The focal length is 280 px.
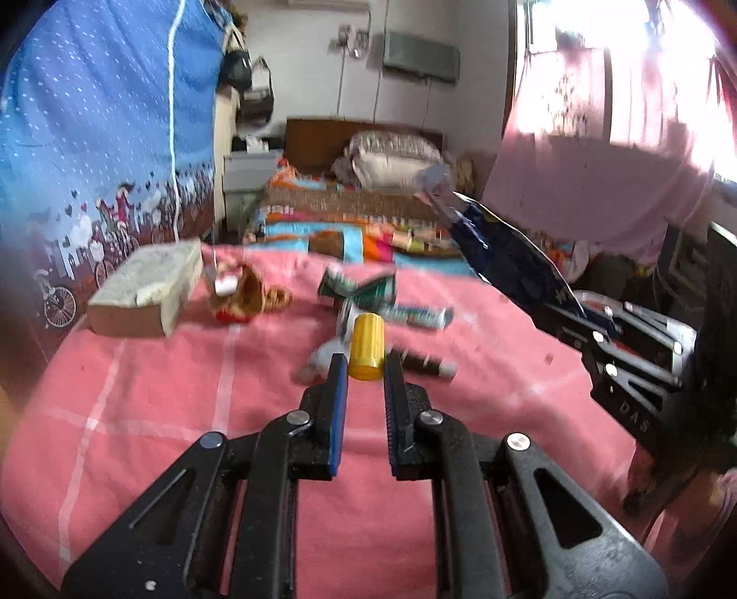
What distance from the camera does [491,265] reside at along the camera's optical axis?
0.161 metres

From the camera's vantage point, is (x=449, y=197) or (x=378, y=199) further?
(x=378, y=199)

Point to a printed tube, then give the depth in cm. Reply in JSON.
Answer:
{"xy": [417, 316], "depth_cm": 24.0}

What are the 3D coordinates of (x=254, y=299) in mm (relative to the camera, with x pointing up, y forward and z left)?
(-4, 208, 84)

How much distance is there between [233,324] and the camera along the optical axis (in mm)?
210

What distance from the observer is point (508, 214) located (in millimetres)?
1563

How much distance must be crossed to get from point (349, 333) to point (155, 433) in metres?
0.144

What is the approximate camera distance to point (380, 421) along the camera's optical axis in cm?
15.3

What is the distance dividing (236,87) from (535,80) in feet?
6.390

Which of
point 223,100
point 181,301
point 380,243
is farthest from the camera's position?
point 223,100

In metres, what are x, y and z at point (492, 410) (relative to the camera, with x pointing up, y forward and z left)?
(-0.076, 0.159, -0.084)

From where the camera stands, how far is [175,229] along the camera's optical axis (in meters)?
0.952

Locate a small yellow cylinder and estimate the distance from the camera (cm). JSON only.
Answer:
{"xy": [366, 344], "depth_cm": 12.0}

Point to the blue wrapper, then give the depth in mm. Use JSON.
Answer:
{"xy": [507, 258], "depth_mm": 156}

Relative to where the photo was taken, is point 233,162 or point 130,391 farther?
point 233,162

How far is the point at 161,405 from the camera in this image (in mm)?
133

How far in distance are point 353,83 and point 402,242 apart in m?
2.161

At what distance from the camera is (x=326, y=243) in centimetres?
56.9

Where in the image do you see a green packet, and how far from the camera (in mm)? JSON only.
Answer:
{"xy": [364, 288], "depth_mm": 224}

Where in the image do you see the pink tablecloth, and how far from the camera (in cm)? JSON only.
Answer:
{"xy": [138, 415], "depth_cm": 12.1}

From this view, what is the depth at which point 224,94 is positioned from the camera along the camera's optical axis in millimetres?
1421

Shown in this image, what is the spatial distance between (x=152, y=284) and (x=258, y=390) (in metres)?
0.137

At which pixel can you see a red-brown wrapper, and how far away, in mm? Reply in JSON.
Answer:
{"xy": [244, 295], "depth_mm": 209}
